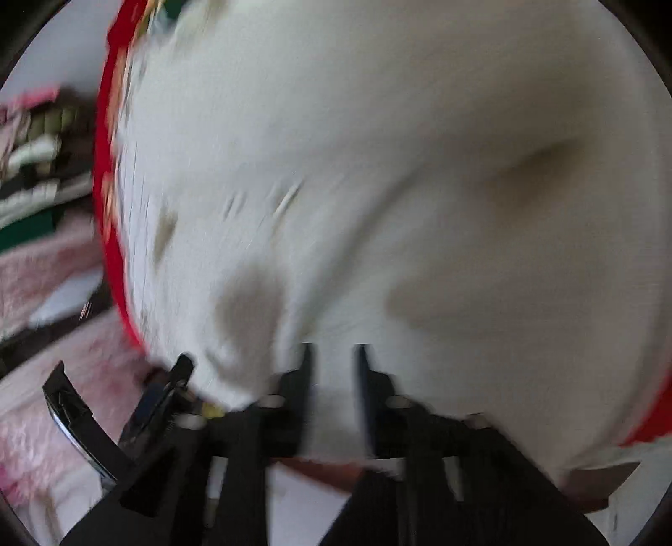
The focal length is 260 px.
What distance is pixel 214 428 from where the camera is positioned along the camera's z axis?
0.07 meters

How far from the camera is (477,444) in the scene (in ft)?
0.19
